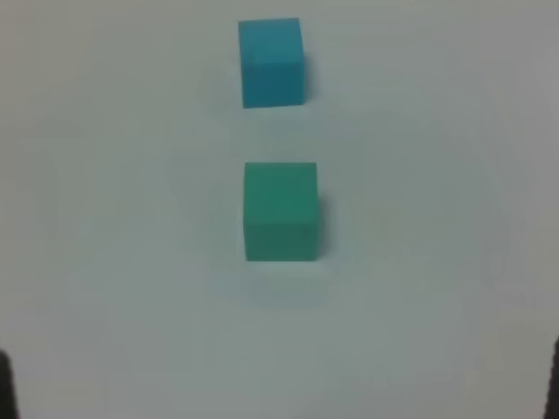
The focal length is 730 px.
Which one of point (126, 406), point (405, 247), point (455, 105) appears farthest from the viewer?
point (455, 105)

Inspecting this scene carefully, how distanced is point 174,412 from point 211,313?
0.185 ft

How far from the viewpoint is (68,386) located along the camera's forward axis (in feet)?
1.198

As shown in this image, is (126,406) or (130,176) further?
(130,176)

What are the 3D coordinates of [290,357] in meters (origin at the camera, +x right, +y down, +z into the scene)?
(0.006, 0.076, 0.379)

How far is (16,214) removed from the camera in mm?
429

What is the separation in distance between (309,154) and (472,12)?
188mm

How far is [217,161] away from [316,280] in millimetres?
103

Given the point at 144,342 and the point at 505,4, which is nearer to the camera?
the point at 144,342

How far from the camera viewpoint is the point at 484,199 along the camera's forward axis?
1.457ft

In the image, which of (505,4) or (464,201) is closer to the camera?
(464,201)

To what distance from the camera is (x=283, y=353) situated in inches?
14.96

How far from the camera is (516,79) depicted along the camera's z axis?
0.508 m

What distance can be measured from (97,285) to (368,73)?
23.5cm

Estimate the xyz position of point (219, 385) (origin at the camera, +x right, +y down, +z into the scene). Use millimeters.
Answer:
(-30, 88, 368)

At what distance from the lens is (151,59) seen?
0.511 meters

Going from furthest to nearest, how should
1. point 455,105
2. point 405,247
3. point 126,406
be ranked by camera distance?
point 455,105
point 405,247
point 126,406

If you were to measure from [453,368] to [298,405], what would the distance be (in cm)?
8.1

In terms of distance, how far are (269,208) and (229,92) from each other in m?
0.132

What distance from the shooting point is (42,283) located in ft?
1.315

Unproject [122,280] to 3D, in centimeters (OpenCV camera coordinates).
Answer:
(-8.6, 3.9, 40.3)

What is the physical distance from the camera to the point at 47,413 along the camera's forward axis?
357mm

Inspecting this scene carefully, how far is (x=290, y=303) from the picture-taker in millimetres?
398
